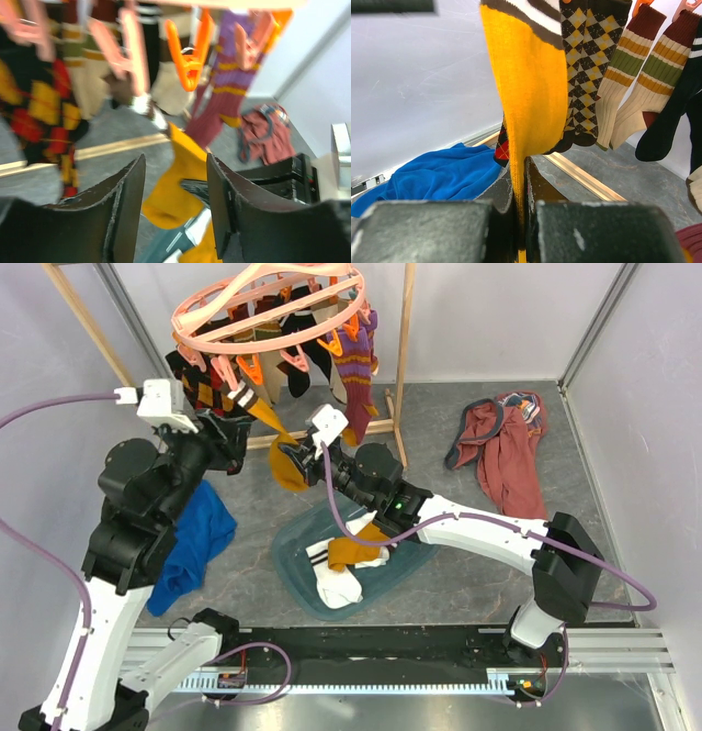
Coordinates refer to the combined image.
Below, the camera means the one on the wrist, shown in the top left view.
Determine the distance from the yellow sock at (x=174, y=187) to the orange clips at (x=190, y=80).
That's roughly 5.5 inches.
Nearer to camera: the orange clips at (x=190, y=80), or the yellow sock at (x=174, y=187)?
The orange clips, by the look of it.
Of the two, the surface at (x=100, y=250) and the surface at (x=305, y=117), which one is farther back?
The surface at (x=305, y=117) is further.
